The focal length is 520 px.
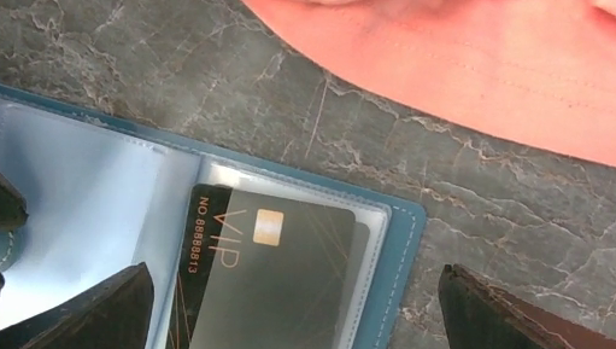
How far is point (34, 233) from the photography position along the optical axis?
0.16 meters

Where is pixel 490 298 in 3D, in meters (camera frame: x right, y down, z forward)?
(0.039, 0.027, 0.112)

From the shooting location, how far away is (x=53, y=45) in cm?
17.3

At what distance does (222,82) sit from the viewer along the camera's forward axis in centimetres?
17.5

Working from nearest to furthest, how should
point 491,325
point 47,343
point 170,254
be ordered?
point 47,343
point 491,325
point 170,254

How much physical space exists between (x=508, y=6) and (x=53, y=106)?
152 mm

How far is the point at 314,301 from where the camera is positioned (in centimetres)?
17.7

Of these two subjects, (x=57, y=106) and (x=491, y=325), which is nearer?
(x=491, y=325)

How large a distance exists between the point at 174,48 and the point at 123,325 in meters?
0.09

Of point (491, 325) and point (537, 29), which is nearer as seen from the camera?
point (491, 325)

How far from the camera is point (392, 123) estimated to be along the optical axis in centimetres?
17.8

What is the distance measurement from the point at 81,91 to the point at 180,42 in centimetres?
3.7

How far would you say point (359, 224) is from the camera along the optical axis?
17.7cm

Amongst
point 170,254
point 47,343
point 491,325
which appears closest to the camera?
point 47,343

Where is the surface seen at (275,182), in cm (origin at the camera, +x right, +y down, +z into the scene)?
(-1.1, 0.3, 17.6)

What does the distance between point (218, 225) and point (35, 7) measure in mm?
93

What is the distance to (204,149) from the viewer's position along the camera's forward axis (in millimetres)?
175

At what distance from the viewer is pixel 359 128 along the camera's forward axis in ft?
0.58

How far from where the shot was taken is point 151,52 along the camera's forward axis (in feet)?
0.57

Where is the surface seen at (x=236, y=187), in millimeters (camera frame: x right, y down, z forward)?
(-24, 5, 175)

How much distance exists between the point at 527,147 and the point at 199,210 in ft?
0.37

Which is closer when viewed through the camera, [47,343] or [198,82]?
[47,343]

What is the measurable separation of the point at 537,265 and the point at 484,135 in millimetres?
49
